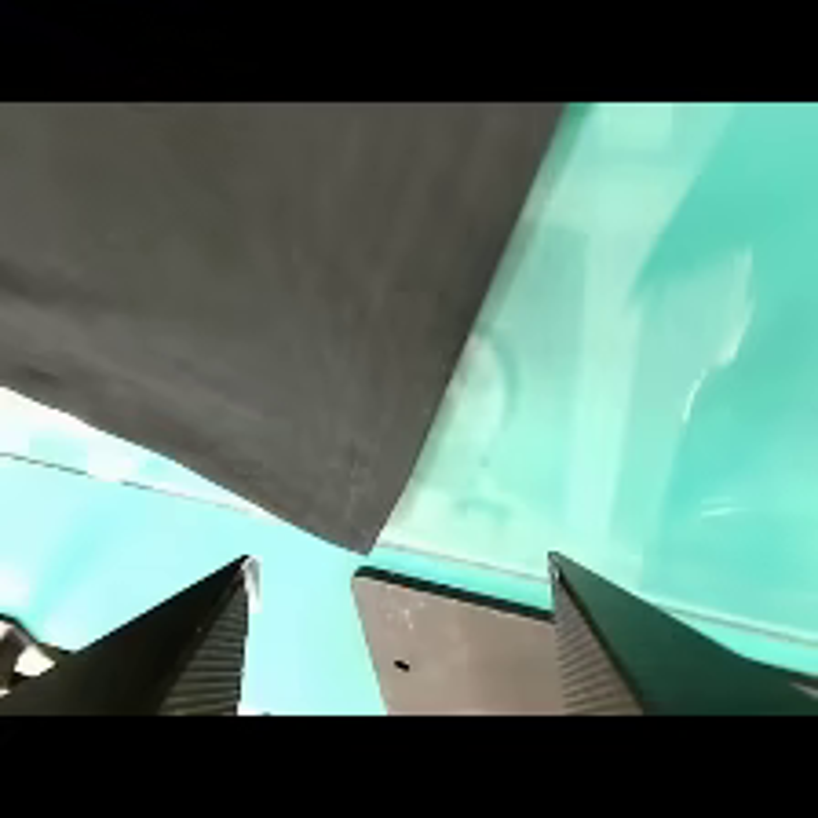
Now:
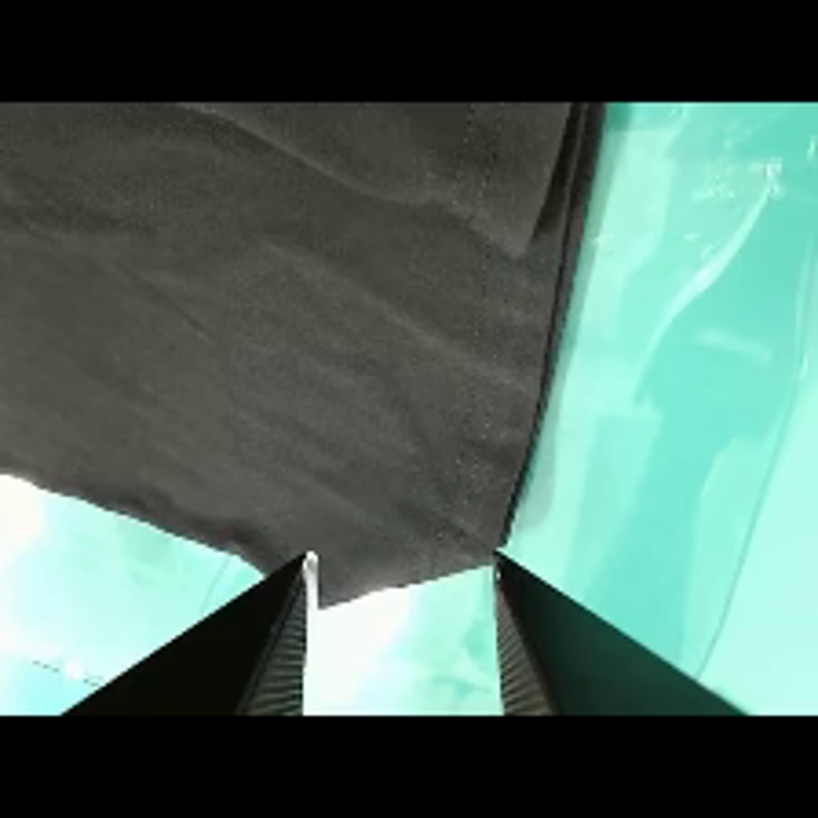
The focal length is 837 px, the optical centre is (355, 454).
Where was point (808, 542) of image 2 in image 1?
out of view
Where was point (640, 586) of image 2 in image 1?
out of view
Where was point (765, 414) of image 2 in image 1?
out of view
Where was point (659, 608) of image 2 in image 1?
out of view
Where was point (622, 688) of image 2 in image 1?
on the gripper
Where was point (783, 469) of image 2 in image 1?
out of view
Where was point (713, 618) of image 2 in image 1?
out of view
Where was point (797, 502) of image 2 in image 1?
out of view
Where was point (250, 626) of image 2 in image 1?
on the gripper
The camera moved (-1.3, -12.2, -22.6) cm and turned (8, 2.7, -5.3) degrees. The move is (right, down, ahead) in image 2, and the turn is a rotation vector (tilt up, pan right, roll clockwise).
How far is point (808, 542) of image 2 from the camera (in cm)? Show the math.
In image 1: out of view, so can't triangulate
Estimated depth ≈ 27.4 cm
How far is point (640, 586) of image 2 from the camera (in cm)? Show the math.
In image 1: out of view, so can't triangulate
Estimated depth ≈ 30.9 cm
